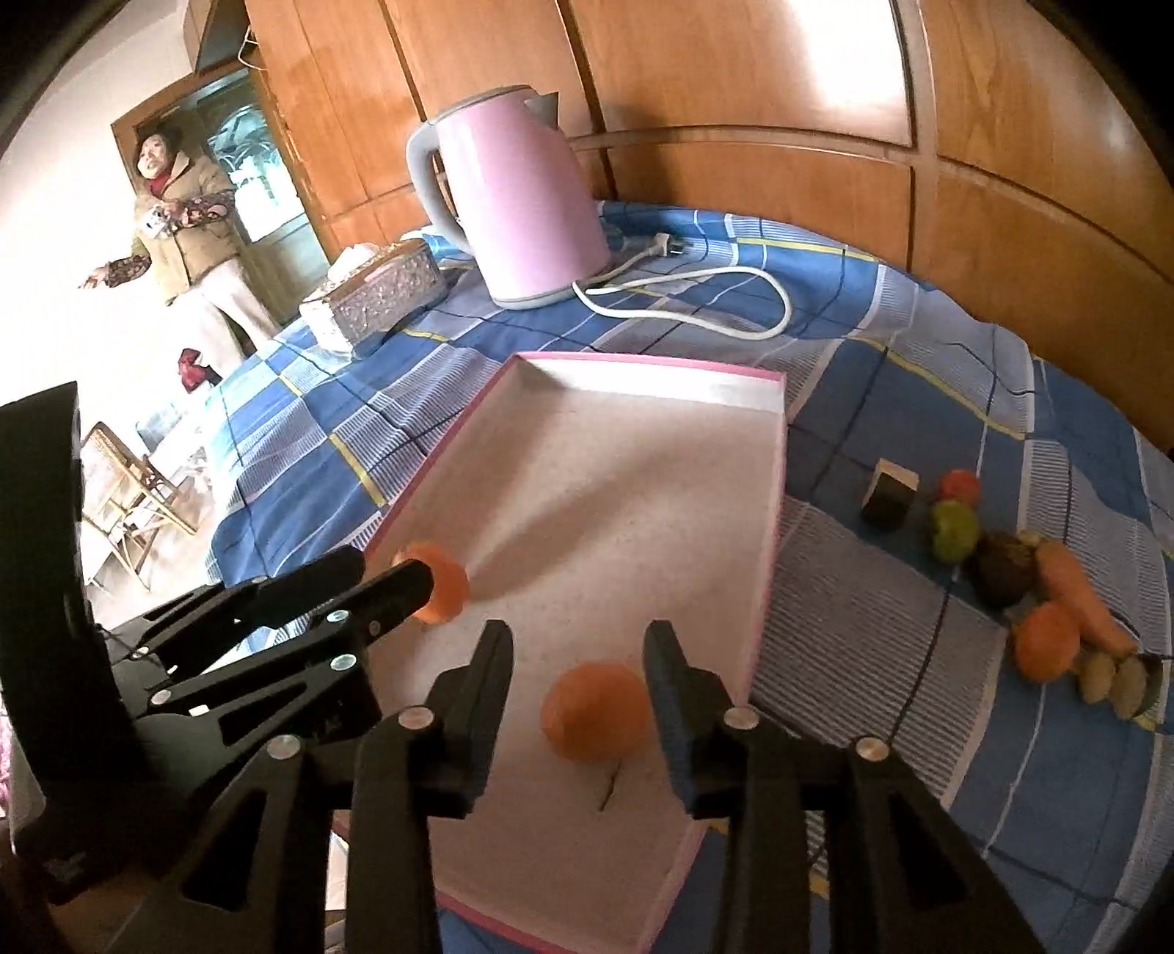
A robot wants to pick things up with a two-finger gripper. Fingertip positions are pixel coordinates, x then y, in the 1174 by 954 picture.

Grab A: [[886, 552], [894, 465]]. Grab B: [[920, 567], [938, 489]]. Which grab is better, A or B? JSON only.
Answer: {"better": "A", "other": "misses"}

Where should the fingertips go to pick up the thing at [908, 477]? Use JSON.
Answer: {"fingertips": [[872, 457], [895, 556]]}

